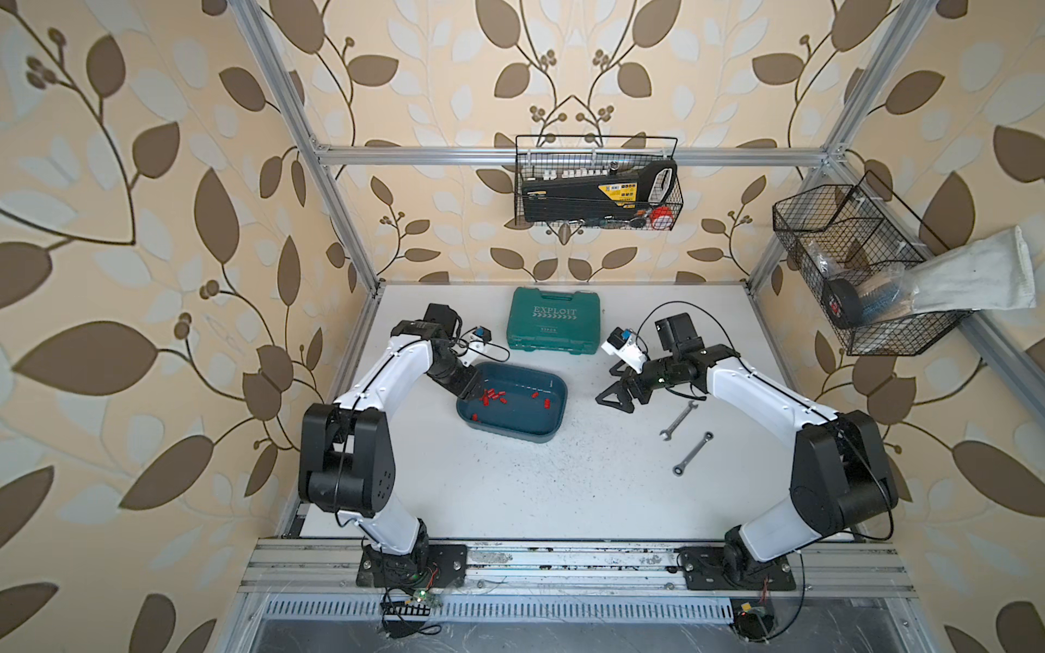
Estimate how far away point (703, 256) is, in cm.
118.9
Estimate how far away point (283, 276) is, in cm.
83.9
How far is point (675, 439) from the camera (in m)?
0.916
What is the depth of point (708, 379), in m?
0.632
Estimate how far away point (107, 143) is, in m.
0.513
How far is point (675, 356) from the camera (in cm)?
70.8
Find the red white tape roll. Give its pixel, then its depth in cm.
(662, 216), 88.0 cm
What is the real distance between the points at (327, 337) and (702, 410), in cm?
94.8
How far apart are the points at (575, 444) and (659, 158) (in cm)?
68.1
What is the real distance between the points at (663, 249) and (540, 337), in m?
0.459
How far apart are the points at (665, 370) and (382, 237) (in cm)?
85.3
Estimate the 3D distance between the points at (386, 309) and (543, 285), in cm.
48.2
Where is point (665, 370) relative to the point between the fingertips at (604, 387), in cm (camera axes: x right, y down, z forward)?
9.6, -5.0, -11.0
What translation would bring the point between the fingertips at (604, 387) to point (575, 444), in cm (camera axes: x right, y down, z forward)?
-5.8, 13.8, 5.5
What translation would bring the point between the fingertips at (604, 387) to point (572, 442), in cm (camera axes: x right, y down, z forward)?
-6.4, 13.4, 5.7
